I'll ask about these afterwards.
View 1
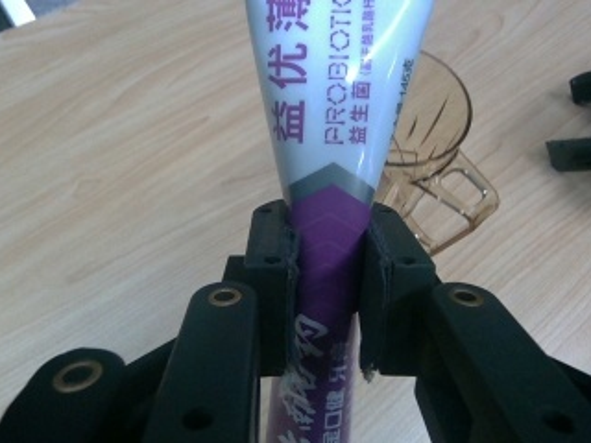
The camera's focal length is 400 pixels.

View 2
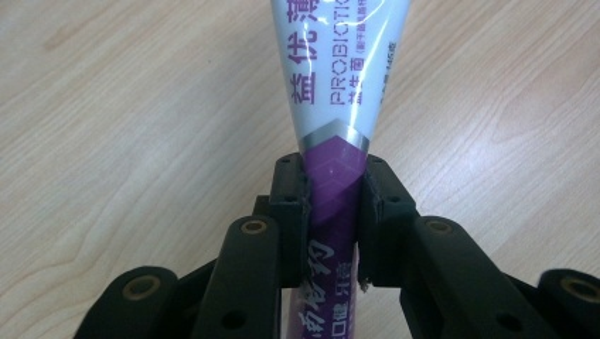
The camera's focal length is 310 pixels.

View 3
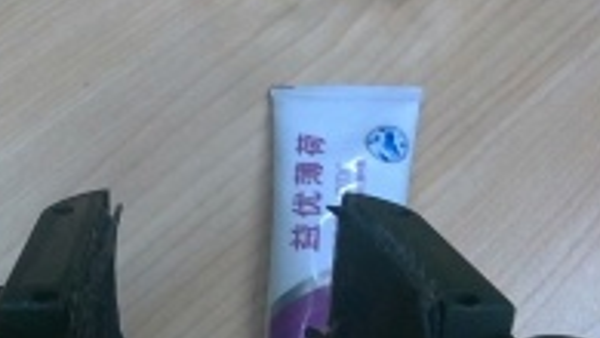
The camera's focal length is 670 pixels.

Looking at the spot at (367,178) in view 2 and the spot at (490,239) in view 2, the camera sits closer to the spot at (367,178) in view 2.
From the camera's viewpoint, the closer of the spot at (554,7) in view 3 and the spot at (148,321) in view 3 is the spot at (148,321) in view 3.
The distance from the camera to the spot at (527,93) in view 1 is 13.2 inches.
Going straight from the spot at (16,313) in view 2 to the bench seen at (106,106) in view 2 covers 5.1 inches.
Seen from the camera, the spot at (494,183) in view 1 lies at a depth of 11.5 inches.
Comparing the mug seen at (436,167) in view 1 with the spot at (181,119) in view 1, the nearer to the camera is the mug seen at (436,167) in view 1.
